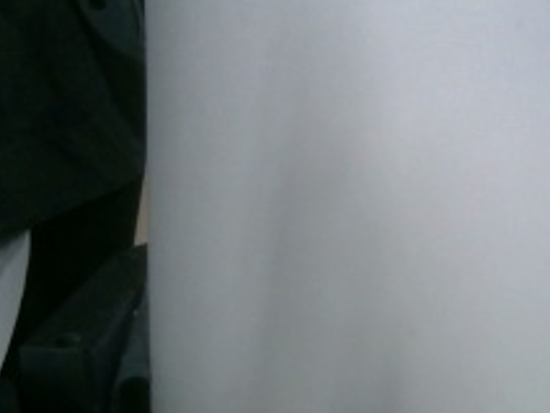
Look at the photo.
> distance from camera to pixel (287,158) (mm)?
Depth: 59 mm.
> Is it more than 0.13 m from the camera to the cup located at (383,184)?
Nope
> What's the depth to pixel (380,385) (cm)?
Roughly 5.2 cm.
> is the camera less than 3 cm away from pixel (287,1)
Nope
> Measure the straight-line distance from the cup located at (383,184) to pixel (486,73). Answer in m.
0.018 m or so.
